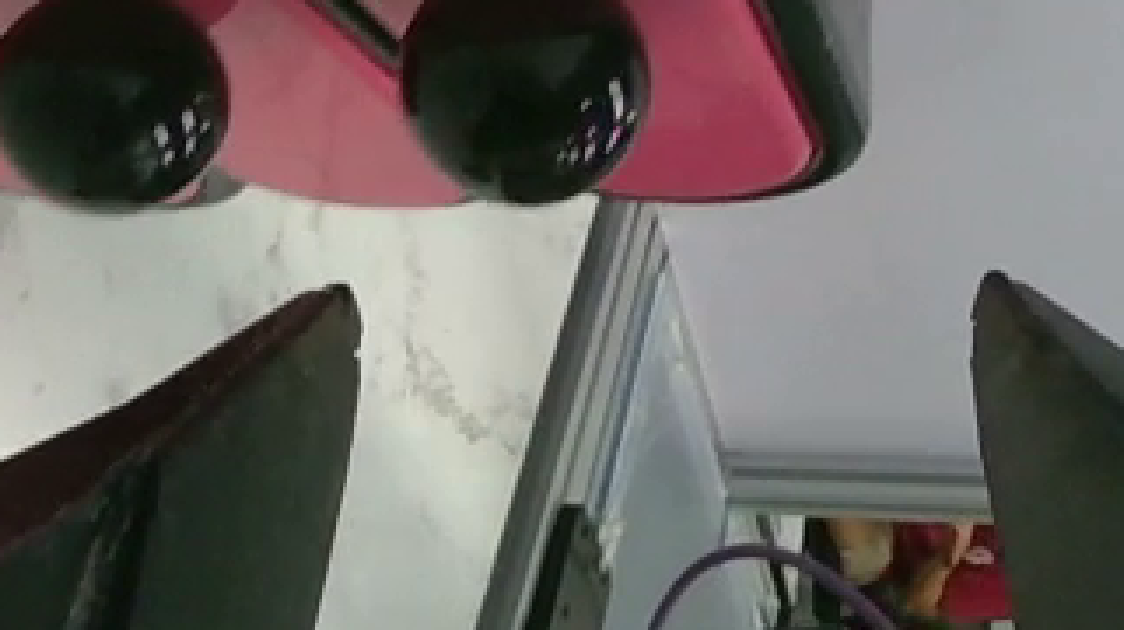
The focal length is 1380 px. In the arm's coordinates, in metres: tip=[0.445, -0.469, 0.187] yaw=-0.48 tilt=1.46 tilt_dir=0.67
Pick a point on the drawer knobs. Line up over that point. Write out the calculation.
Drawer knobs: pixel (530, 71)
Spot straight below the gripper: left of the picture
Error right in the picture ≈ 0.001 m
Error up in the picture ≈ 0.028 m
Picture right, in the arm's axes = (cos(yaw), sin(yaw)) = (cos(-0.48), sin(-0.48)) = (0.887, -0.462)
Picture up, in the arm's axes = (-sin(yaw), cos(yaw)) = (0.462, 0.887)
Move = error right × picture right + error up × picture up = 0.001 × (0.887, -0.462) + 0.028 × (0.462, 0.887) = (0.014, 0.024) m
Target = tip + move = (0.445, -0.469) + (0.014, 0.024) = (0.459, -0.445) m
Length of the move = √(0.014² + 0.024²) = 0.028 m
Lined up before moving (within 0.02 m)? 0.028 ≥ 0.02, so no
